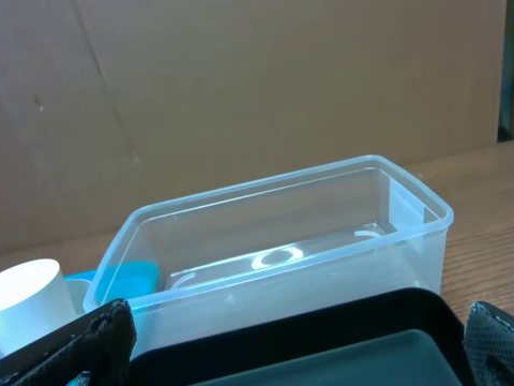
Approach-axis distance from fingertips to the cup near column 18, row 307, please.
Answer: 15.1 cm.
From the wrist camera, does the cup near column 18, row 307 show up left or right of the gripper?
Answer: Left.
